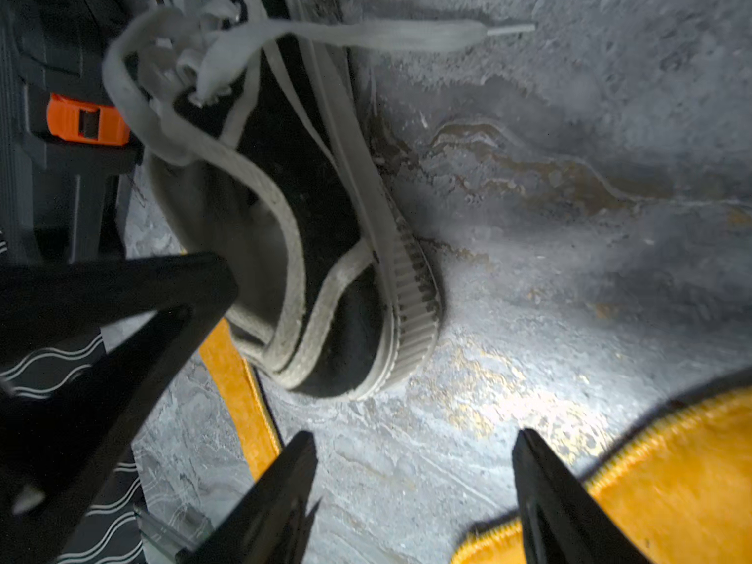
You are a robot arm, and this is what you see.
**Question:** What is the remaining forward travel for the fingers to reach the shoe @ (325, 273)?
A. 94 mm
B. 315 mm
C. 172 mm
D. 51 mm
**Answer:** D

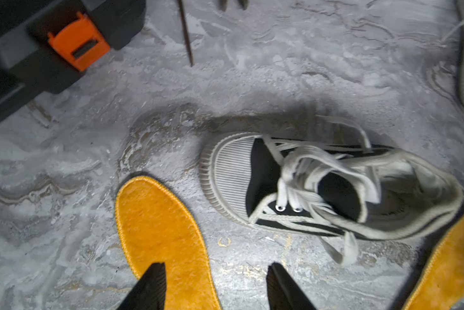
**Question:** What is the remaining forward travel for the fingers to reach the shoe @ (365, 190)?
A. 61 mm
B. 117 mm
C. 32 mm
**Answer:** A

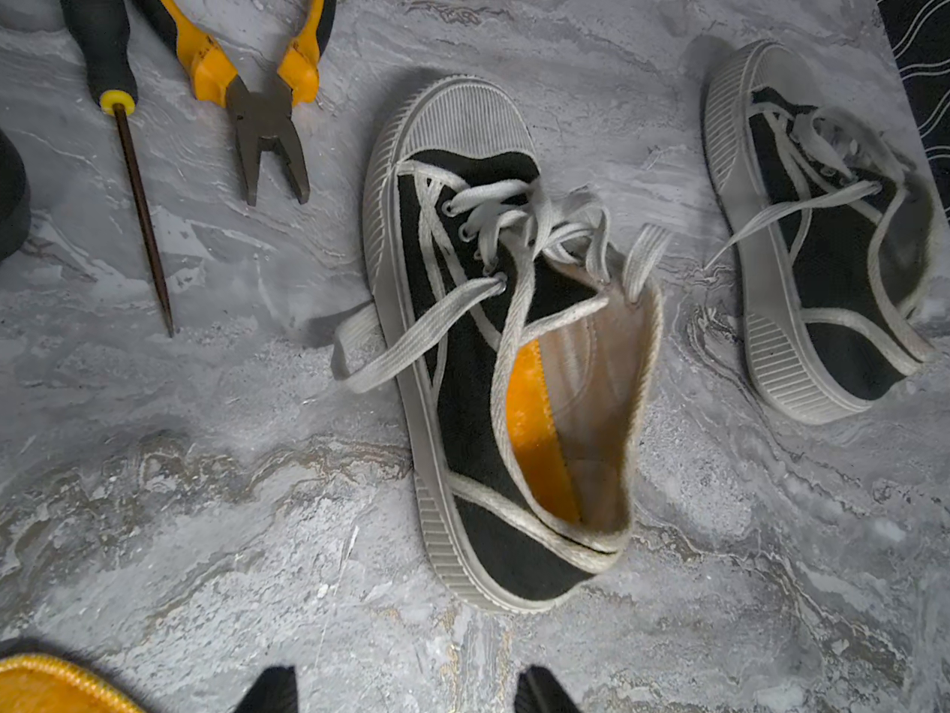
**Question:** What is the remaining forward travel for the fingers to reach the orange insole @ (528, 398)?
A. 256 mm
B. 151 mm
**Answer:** B

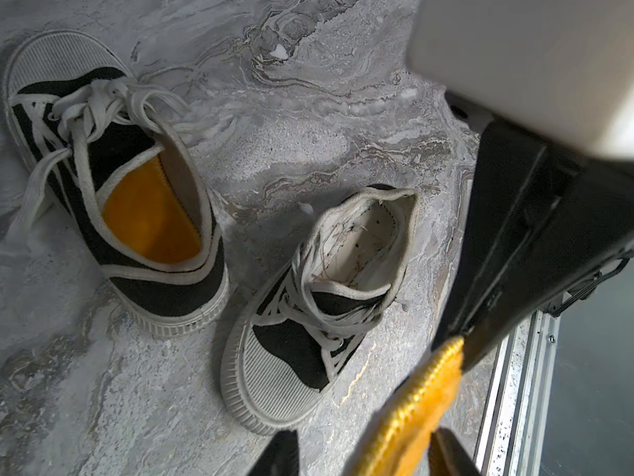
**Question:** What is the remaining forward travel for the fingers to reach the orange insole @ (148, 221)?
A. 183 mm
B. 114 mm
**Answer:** A

